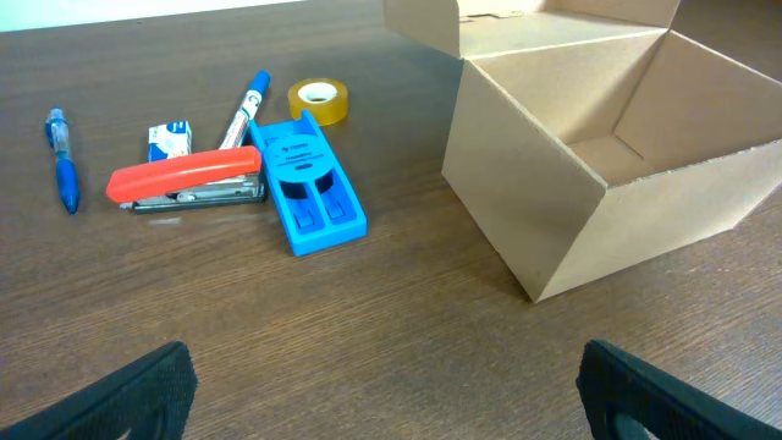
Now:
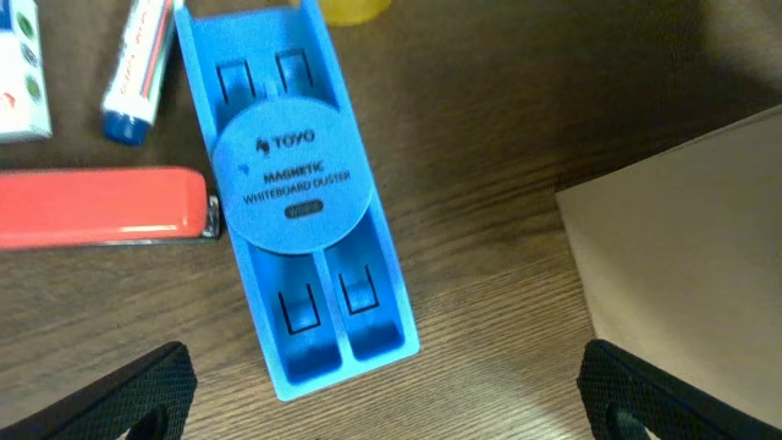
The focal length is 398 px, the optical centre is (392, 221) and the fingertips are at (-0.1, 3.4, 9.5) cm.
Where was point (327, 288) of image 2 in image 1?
[315, 194]
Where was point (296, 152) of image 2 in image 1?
[299, 150]
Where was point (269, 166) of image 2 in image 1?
[287, 155]
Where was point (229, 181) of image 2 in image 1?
[270, 160]
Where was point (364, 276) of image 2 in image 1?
[336, 204]
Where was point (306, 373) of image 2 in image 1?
[306, 233]
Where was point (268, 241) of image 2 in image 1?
[287, 177]
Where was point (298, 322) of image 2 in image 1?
[304, 223]
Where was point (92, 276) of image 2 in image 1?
[202, 219]
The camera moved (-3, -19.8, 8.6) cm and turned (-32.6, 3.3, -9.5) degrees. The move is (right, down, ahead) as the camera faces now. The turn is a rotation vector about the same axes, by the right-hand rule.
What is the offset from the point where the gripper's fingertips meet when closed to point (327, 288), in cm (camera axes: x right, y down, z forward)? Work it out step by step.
Match in image 1: (315, 194)
Lens distortion: small
With the camera's turn undone = (315, 194) rotated by (32.6, -3.3, 9.5) degrees = (297, -95)
Parallax in y = -95 - 288 = -383 px
Pixels from centre = -95 - 221 = -316 px
Depth = (focal length × move down - pixels from centre × move ahead) / parallax = (398 × (-19.8) - (-316) × 8.6) / (-383) = (-7880.4 - (-2717.6)) / (-383) = -5162.8 / (-383) = 13.5 cm
Right of the camera = (x - centre x) × depth / focal length = (327 - 392) × 13.5 / 398 = -2.2 cm
Down from the camera = (y - centre y) × depth / focal length = (288 - 221) × 13.5 / 398 = 2.3 cm
Offset = (right, down, depth) - fingertips = (-2.2, 2.3, 13.5) - (-0.1, 3.4, 9.5) = (-2.1, -1.1, 4.0) cm
Is that point where the fingertips would close? no
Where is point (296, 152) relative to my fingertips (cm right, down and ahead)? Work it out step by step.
Match in image 1: (299, 150)
Lens distortion: small
With the camera's turn undone = (299, 150) rotated by (32.6, -3.3, 9.5) degrees = (278, -176)
Parallax in y = -176 - 152 = -328 px
Pixels from centre = -176 - 221 = -397 px
Depth = (focal length × move down - pixels from centre × move ahead) / parallax = (398 × (-19.8) - (-397) × 8.6) / (-328) = (-7880.4 - (-3414.2)) / (-328) = -4466.2 / (-328) = 13.6 cm
Right of the camera = (x - centre x) × depth / focal length = (296 - 392) × 13.6 / 398 = -3.3 cm
Down from the camera = (y - centre y) × depth / focal length = (152 - 221) × 13.6 / 398 = -2.4 cm
Offset = (right, down, depth) - fingertips = (-3.3, -2.4, 13.6) - (-0.1, 3.4, 9.5) = (-3.2, -5.8, 4.1) cm
Is that point where the fingertips would close? no
